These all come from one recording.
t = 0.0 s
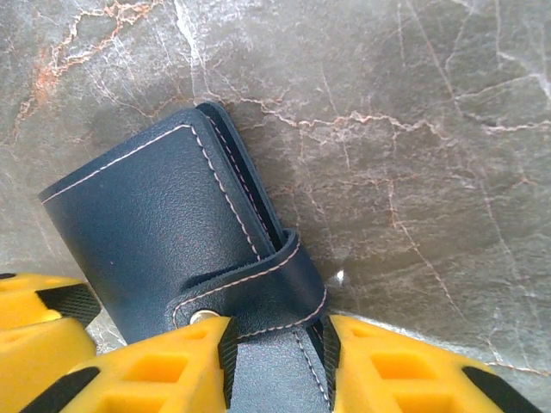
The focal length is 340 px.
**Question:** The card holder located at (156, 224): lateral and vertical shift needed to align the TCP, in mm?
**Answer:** Adjust 34 mm to the left and 28 mm up.

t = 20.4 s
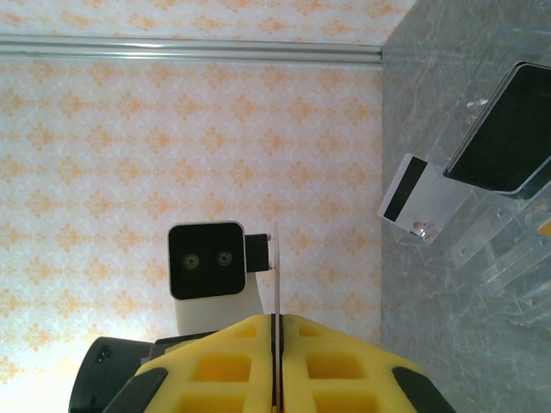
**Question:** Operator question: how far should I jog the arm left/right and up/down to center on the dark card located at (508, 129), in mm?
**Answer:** It needs 135 mm to the right and 26 mm up.

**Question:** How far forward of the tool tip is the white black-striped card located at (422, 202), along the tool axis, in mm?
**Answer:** I'd say 200 mm.

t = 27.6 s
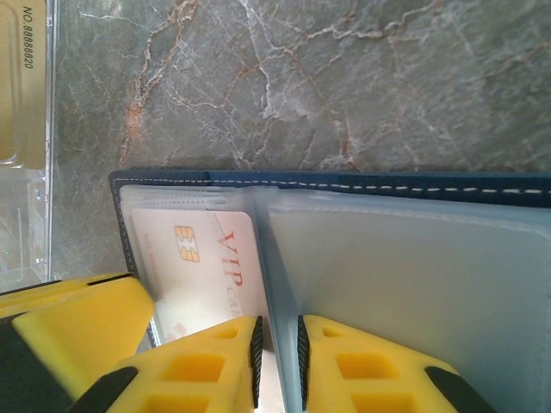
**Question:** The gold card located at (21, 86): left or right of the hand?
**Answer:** Left, that's it.

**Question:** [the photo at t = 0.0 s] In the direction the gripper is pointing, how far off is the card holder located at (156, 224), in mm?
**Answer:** That'd be 11 mm.

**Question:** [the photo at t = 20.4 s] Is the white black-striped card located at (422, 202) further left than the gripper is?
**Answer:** No.

